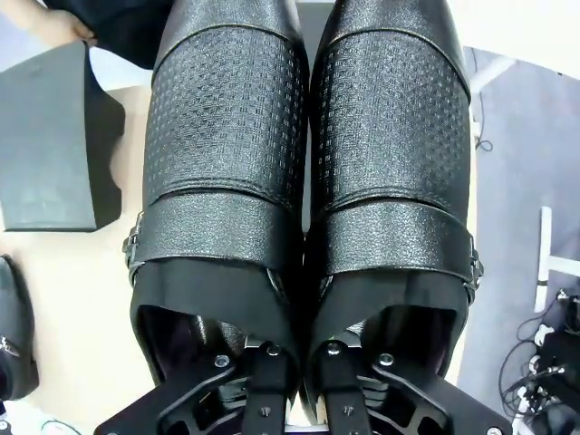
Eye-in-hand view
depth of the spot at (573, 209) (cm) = 117.8
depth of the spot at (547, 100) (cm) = 117.4
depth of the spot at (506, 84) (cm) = 118.7
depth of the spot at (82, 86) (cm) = 31.4
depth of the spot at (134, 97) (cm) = 41.9
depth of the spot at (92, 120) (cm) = 34.1
